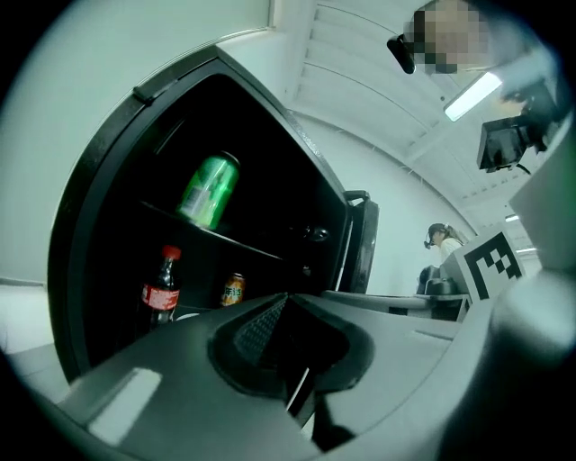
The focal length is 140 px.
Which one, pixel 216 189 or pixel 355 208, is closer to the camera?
pixel 216 189

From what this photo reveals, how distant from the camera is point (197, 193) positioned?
0.492 feet

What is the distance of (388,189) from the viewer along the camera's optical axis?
5.335 feet

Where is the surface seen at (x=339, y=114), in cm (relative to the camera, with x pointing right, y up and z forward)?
(72.7, 161.3, 153.6)

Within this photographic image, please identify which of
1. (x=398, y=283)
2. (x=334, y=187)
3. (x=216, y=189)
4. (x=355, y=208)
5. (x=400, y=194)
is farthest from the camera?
(x=400, y=194)

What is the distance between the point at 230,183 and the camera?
185 mm

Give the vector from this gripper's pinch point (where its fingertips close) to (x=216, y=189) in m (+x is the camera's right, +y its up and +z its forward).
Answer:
(-0.105, 0.105, 0.056)

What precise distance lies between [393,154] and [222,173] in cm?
258.8

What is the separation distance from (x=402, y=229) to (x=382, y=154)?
3.963ft

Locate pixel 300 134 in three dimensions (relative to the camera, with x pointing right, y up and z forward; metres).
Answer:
(0.016, 0.126, 0.162)

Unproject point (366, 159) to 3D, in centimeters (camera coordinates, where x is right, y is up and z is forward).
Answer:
(110.4, 96.6, 165.2)

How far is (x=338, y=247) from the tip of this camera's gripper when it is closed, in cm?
17.6

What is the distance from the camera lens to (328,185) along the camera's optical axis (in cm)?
22.3

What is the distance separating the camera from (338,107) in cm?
143.7

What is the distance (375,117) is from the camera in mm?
1361

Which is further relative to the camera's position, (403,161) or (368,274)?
(403,161)

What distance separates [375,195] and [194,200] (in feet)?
6.247

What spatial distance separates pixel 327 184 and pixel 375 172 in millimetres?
1956

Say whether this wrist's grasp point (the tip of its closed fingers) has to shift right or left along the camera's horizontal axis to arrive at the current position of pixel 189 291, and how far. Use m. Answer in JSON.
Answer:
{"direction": "left", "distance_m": 0.272}

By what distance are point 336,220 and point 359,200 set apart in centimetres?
6.8

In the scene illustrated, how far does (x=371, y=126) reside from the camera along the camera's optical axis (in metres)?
1.511

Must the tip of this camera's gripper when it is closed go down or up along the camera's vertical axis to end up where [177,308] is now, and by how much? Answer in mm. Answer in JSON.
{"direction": "down", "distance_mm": 150}

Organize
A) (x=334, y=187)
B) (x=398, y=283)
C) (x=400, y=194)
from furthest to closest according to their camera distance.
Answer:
(x=400, y=194) > (x=398, y=283) > (x=334, y=187)

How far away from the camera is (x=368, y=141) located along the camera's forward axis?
5.429 feet

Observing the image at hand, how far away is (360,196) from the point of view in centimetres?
26.8

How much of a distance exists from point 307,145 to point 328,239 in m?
0.183
